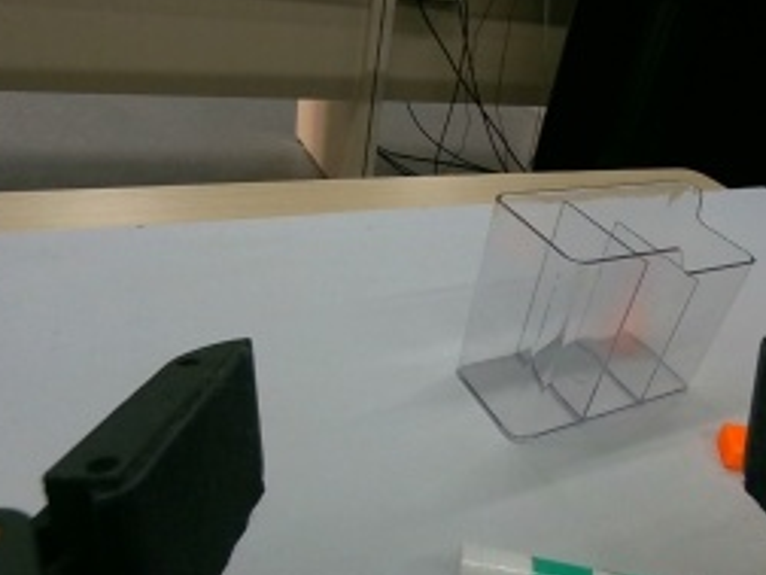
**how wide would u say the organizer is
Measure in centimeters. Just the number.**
13.2

